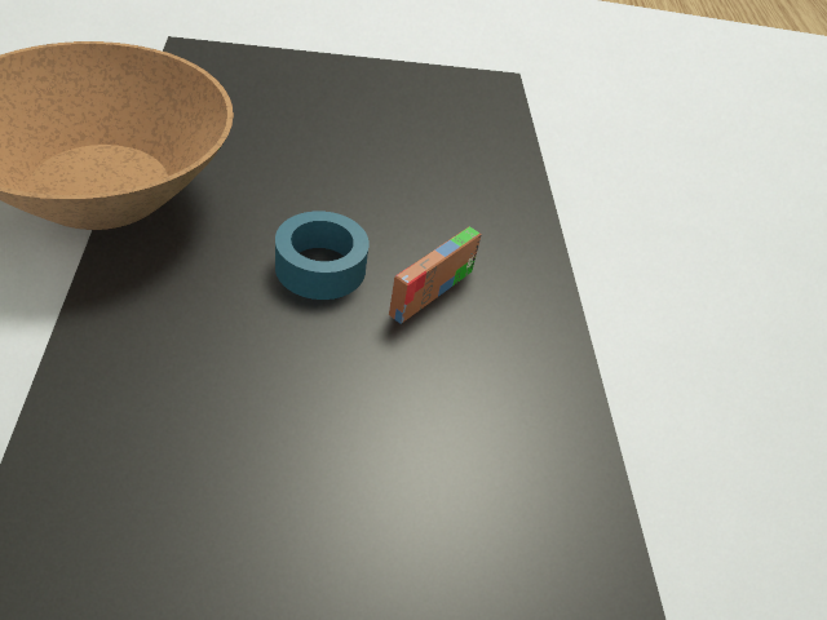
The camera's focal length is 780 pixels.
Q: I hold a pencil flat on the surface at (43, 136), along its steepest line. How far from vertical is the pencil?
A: around 41°
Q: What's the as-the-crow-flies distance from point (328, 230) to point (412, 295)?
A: around 6.6 centimetres
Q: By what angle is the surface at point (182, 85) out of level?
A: around 56°
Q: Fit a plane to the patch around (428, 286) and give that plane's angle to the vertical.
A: around 0°
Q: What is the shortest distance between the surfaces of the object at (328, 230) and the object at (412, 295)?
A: around 2.4 centimetres
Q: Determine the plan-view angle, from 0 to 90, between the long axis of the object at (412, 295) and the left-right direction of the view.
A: around 49°
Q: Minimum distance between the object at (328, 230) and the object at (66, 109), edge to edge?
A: around 4.7 centimetres
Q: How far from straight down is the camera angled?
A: around 45°
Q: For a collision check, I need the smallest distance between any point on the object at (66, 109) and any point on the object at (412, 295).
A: around 10.9 centimetres
